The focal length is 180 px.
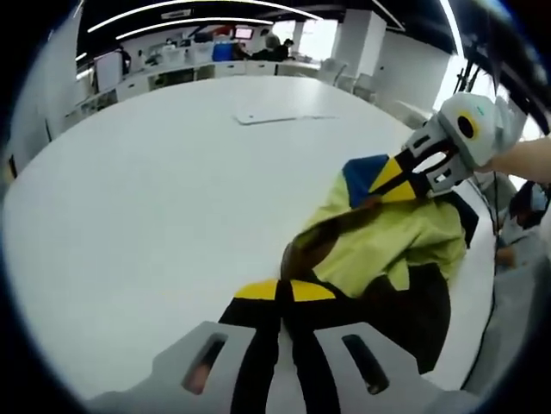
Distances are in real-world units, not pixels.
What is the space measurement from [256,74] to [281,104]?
1970 mm

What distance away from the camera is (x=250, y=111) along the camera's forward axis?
376mm

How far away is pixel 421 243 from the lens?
0.414 feet

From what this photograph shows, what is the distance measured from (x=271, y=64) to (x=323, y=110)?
81.69 inches

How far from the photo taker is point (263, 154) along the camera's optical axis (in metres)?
0.260

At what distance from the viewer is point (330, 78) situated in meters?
1.922

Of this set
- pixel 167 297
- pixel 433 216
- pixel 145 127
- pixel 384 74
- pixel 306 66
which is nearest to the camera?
pixel 167 297

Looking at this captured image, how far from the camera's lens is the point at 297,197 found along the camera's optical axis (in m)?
0.210

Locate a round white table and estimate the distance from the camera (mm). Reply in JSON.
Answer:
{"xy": [155, 190], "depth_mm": 183}

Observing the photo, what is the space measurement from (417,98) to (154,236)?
203.12 inches

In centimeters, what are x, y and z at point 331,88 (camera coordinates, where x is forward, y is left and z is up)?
(83.0, -26.7, 62.3)

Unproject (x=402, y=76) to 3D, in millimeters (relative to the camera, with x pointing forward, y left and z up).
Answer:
(3003, -3005, 3177)

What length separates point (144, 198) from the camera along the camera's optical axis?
0.171 metres

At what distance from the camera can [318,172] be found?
25.0 cm

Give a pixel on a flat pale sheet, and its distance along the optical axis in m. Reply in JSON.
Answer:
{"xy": [271, 117], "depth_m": 0.364}

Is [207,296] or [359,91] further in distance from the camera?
[359,91]

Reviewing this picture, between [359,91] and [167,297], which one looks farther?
[359,91]

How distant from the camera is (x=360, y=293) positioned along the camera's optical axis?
4.85 inches

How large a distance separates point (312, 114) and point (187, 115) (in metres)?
0.305
